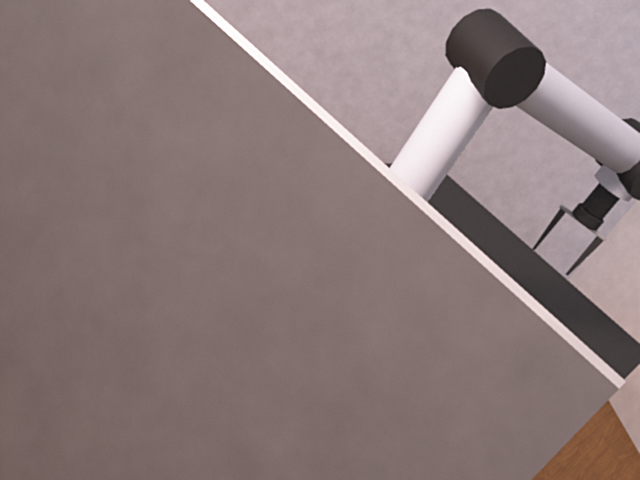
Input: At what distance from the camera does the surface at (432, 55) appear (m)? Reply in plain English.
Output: Close to 4.1 m.
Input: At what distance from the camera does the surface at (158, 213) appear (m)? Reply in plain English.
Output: Close to 0.8 m.
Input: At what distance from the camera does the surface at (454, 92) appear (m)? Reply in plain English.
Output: Close to 1.4 m.
